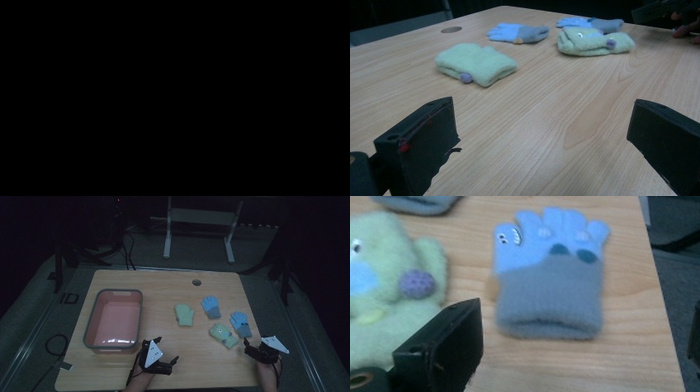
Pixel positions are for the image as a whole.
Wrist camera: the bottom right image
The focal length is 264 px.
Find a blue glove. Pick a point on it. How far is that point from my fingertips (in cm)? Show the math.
Where the fingertips would meet: at (579, 317), depth ≈ 11.2 cm
Blue glove: at (551, 276), depth ≈ 15.7 cm
Ahead = object depth - fingertip depth = 15.7 - 11.2 = 4.5 cm
Right of the fingertips ≈ -1.3 cm
Down from the fingertips ≈ -2.2 cm
Total distance = √(ahead² + right² + down²) = √(4.5² + (-1.3)² + (-2.2)²) = 5.2 cm
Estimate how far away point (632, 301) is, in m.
0.17
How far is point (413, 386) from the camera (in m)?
0.06
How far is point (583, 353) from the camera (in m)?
0.14
